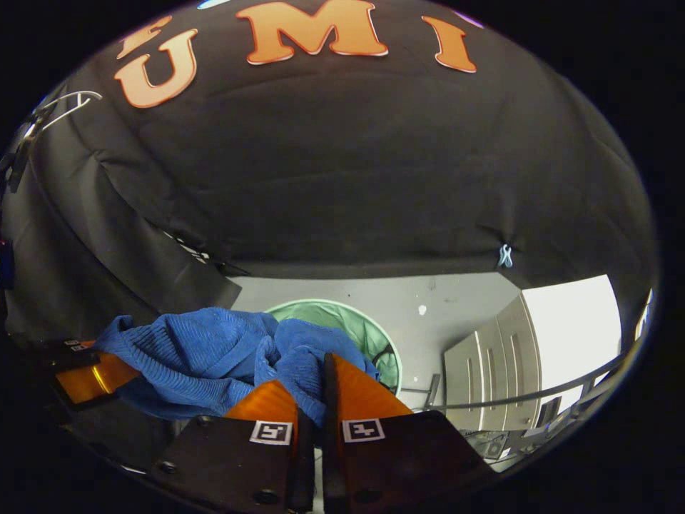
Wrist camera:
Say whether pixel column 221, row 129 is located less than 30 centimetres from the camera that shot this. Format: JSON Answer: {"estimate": false}
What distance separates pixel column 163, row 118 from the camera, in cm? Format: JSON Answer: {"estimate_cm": 41.9}
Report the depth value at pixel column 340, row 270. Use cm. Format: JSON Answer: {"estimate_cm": 124.5}
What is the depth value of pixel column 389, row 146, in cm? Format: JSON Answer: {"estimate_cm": 67.2}
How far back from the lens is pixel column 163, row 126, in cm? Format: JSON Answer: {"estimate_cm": 44.2}
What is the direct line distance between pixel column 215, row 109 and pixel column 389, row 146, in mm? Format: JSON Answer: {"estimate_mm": 569}
